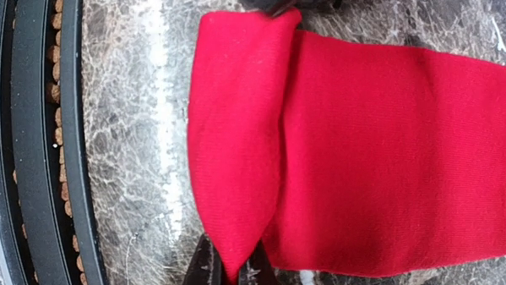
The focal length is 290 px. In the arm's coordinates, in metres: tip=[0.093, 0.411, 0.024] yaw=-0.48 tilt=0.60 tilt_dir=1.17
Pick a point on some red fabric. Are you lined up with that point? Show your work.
Red fabric: pixel (352, 156)
Going straight down, the gripper lands at: (233, 233)
Offset right in the image ≈ 0.038 m
Offset up in the image ≈ 0.027 m
Image right, in the arm's axes = (cos(yaw), sin(yaw)) = (cos(-0.48), sin(-0.48)) = (0.887, -0.462)
Image up, in the arm's axes = (-sin(yaw), cos(yaw)) = (0.462, 0.887)
Move = offset right × image right + offset up × image up = 0.038 × (0.887, -0.462) + 0.027 × (0.462, 0.887) = (0.046, 0.006) m
Goal = tip + move = (0.093, 0.411) + (0.046, 0.006) = (0.139, 0.417) m
Distance to move = √(0.046² + 0.006²) = 0.046 m
Lined up (within 0.02 m)? 0.046 ≥ 0.02, so no
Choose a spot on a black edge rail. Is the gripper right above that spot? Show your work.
Black edge rail: pixel (71, 30)
Going straight down, the gripper lands at: (233, 233)
Offset right in the image ≈ -0.065 m
Offset up in the image ≈ 0.077 m
Image right, in the arm's axes = (cos(yaw), sin(yaw)) = (cos(-0.48), sin(-0.48)) = (0.887, -0.462)
Image up, in the arm's axes = (-sin(yaw), cos(yaw)) = (0.462, 0.887)
Move = offset right × image right + offset up × image up = -0.065 × (0.887, -0.462) + 0.077 × (0.462, 0.887) = (-0.022, 0.098) m
Goal = tip + move = (0.093, 0.411) + (-0.022, 0.098) = (0.071, 0.509) m
Distance to move = √((-0.022)² + 0.098²) = 0.100 m
Lined up (within 0.02 m)? 0.100 ≥ 0.02, so no
